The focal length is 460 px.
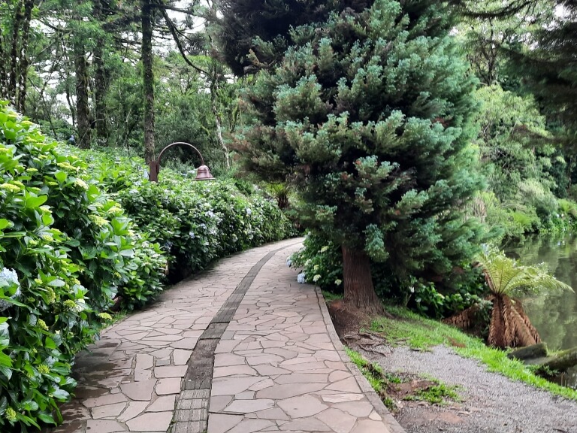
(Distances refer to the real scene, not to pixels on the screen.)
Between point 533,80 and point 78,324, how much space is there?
3.40m

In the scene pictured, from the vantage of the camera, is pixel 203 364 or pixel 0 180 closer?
pixel 0 180

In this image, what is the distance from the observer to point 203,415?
3231 mm

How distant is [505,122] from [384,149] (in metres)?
14.2

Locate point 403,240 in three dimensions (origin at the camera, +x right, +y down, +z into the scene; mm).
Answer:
(1436, 298, 5831)

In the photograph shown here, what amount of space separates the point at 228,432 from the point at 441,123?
4.67 meters

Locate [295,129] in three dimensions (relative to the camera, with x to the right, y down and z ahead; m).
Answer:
(0.09, -1.11, 5.83)

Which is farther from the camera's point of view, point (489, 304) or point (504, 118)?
point (504, 118)

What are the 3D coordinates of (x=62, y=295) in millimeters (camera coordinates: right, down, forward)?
(-1611, 560, 3157)

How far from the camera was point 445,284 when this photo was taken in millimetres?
6831

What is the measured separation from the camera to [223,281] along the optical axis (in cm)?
842

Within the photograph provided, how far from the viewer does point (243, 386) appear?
3.70 meters

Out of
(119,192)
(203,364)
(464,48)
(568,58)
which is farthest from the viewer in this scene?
(119,192)

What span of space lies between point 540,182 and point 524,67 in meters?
23.0

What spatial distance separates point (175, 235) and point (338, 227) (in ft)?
10.5

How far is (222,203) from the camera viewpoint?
34.9 ft

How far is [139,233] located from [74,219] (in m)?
3.05

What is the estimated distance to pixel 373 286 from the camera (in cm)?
707

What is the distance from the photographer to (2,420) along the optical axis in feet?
7.84

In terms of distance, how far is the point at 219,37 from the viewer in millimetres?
7484

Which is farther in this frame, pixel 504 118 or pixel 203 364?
pixel 504 118

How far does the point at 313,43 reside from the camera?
6470mm

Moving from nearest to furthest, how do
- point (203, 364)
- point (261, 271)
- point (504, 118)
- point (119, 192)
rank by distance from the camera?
1. point (203, 364)
2. point (119, 192)
3. point (261, 271)
4. point (504, 118)
